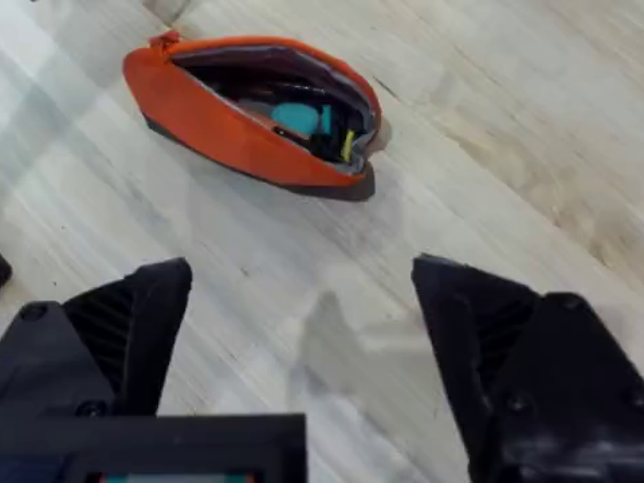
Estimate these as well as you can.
(1) Give the 3D distance separating the point at <244, 24> and the point at <50, 113>.
Solution: 22.2 centimeters
(2) Depth estimate for the point at <421, 342>, please.
Solution: 42.1 centimeters
(3) Depth estimate for the point at <553, 274>, please.
Solution: 41.0 centimeters
